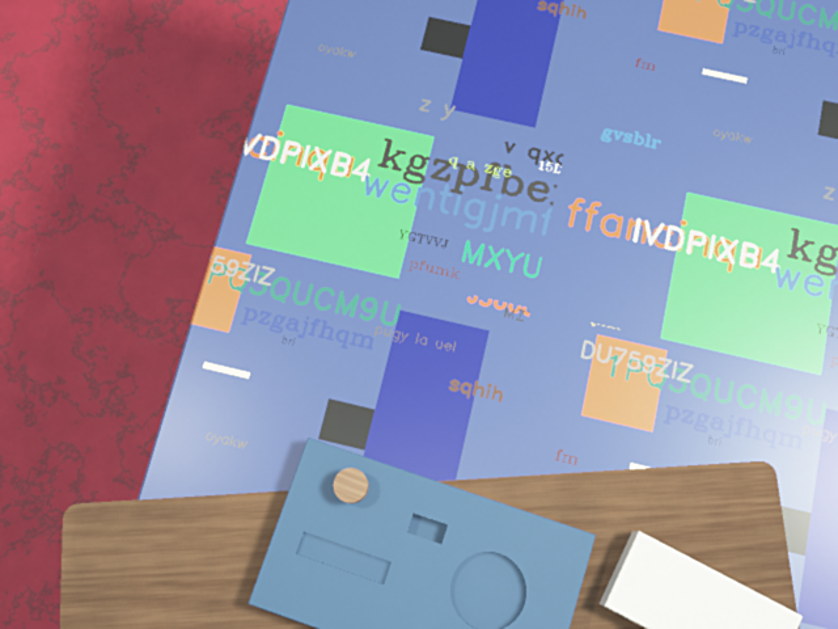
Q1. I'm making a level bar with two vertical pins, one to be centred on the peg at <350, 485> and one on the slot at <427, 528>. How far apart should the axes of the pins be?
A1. ~59 millimeters.

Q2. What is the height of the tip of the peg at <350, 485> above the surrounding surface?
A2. ~14 millimeters.

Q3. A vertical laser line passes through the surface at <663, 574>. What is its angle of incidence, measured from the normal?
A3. ~0°.

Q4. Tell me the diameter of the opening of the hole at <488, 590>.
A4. ~51 millimeters.

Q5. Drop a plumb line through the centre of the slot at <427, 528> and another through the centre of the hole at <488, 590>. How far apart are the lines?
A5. ~57 millimeters.

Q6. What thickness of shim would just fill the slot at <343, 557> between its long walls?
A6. ~15 millimeters.

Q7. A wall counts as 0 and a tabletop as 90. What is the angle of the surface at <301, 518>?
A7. ~90°.

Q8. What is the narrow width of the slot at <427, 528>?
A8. ~14 millimeters.

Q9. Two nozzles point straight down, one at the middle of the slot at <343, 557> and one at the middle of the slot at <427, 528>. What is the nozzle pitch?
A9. ~59 millimeters.

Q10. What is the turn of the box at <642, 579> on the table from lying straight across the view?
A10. ~28°.

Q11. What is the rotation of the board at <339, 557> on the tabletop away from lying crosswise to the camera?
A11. ~18°.

